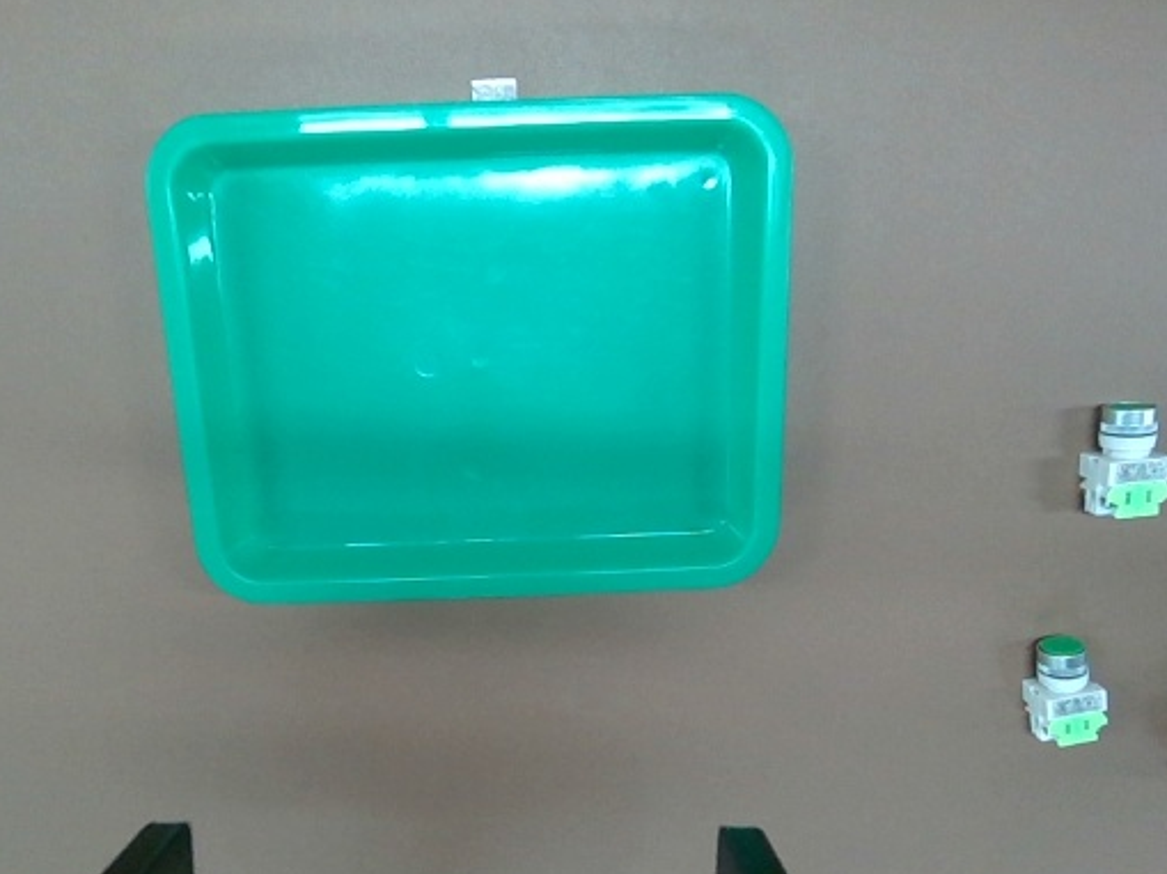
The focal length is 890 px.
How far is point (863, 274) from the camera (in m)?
0.494
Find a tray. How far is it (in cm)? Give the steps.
Position in the image: (478, 333)
Edge pixels: (171, 360), (785, 339)
Apparent size = sqrt((785 - 171)**2 + (360 - 339)**2) = 614 px
Real size ~ 32.9 cm
Distance = focal length * real size / apparent size = 890 * 32.9 / 614 = 47.7 cm
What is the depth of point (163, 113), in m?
0.469
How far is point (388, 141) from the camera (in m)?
0.455
